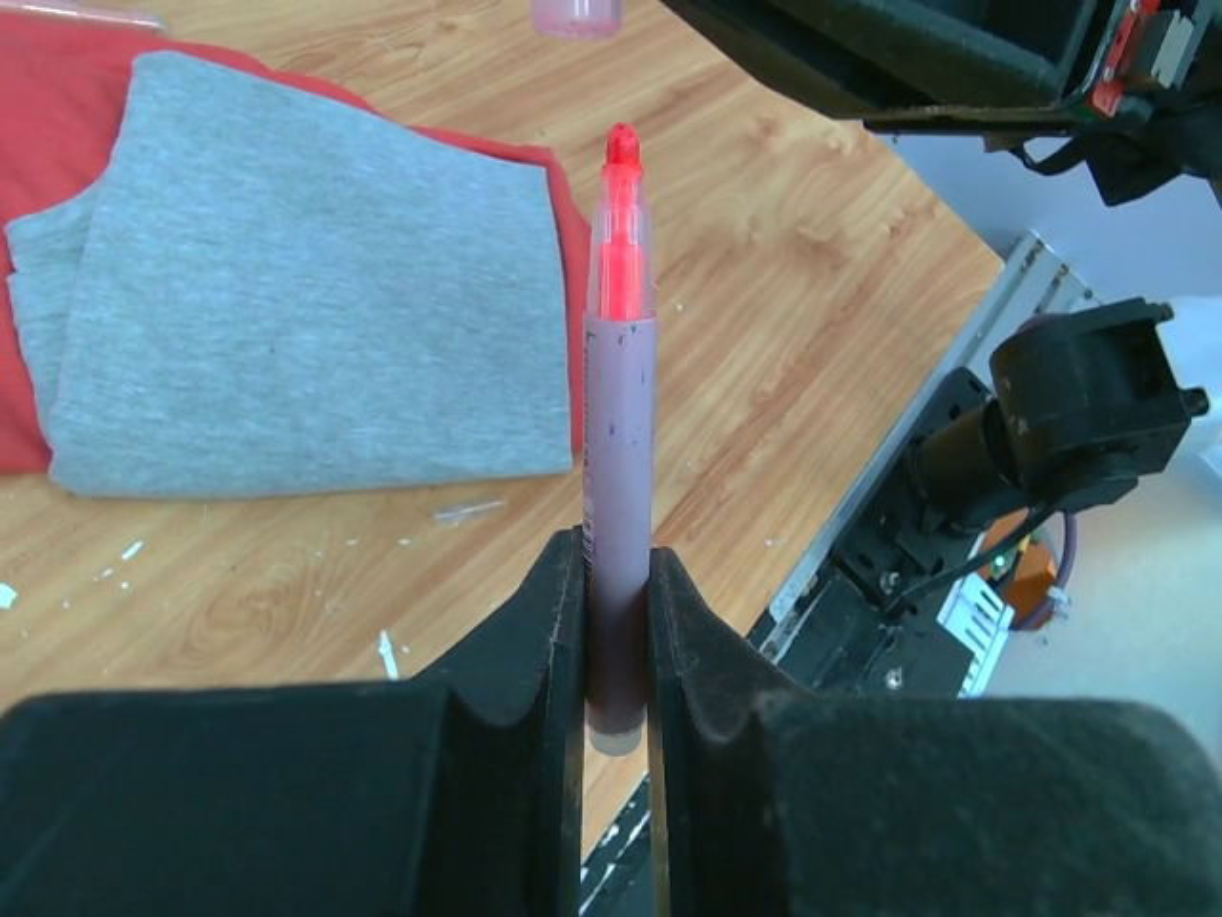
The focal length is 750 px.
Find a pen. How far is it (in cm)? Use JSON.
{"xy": [621, 325], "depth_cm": 10.5}
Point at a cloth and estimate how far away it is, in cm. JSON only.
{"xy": [294, 306], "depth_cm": 30.1}
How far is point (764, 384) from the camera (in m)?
0.440
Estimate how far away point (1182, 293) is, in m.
0.600
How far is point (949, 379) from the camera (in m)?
0.503
